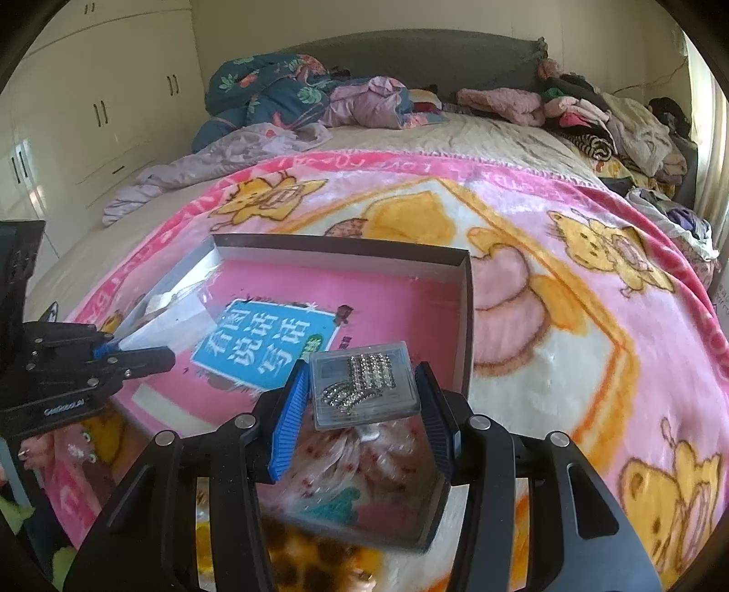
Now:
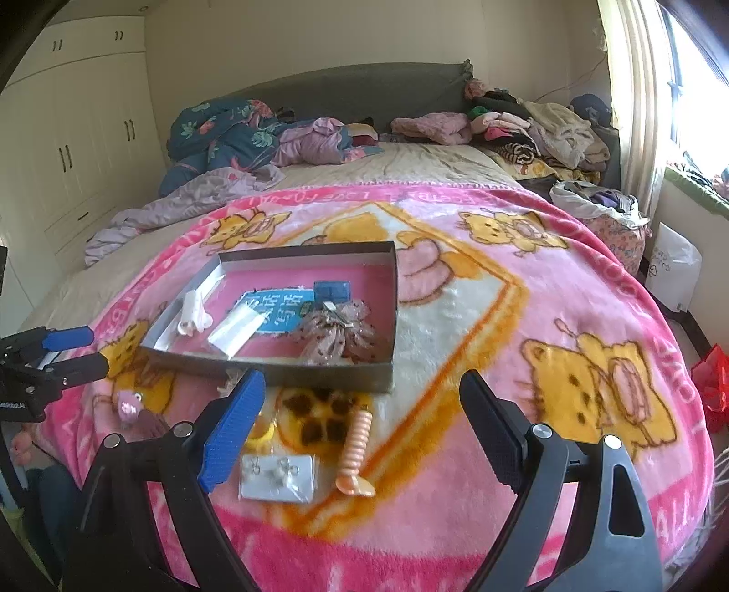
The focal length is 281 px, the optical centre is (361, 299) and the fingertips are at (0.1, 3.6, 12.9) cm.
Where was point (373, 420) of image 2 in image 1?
[376, 586]
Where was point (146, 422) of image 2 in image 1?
[91, 476]
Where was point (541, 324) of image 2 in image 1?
[648, 429]
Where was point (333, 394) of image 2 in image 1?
[322, 534]
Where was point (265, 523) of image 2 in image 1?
out of view
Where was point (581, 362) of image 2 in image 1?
[672, 494]
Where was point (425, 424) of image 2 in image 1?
out of view
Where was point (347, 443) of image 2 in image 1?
out of view
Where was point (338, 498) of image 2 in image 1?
out of view
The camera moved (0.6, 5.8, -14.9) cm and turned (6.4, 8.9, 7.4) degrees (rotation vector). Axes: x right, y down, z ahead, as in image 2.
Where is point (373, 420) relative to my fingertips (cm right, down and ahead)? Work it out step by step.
In image 1: (376, 586)
Lens distortion: too large to triangulate
Estimated depth ≈ 22.6 cm
Right of the camera ≈ 1.0 cm
Down from the camera ≈ 10.5 cm
Offset = (right, down, depth) - fingertips = (1.0, 10.5, 22.6) - (0.1, 3.6, 12.9) = (0.9, 6.9, 9.7) cm
Would the fingertips close on that exact spot? no
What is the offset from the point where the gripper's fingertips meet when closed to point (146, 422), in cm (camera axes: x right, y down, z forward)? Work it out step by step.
In image 1: (91, 476)
Lens distortion: too large to triangulate
Estimated depth ≈ 20.5 cm
Right of the camera ≈ -22.3 cm
Down from the camera ≈ 12.8 cm
Offset = (right, down, depth) - fingertips = (-22.3, 12.8, 20.5) - (0.1, 3.6, 12.9) = (-22.4, 9.2, 7.6) cm
Would the fingertips close on that exact spot? no
